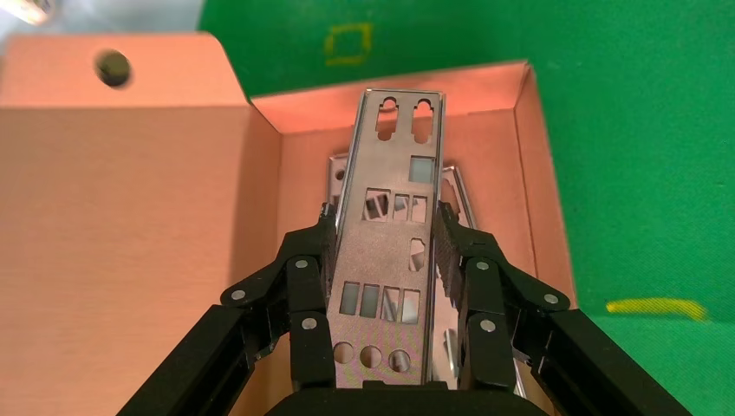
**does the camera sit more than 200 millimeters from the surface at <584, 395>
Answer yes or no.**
no

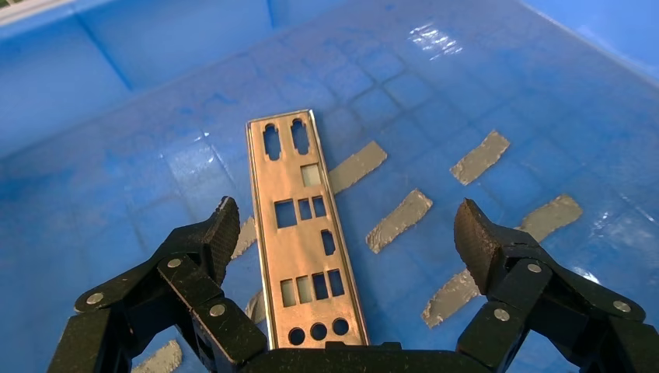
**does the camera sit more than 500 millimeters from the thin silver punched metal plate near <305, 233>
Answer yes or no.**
no

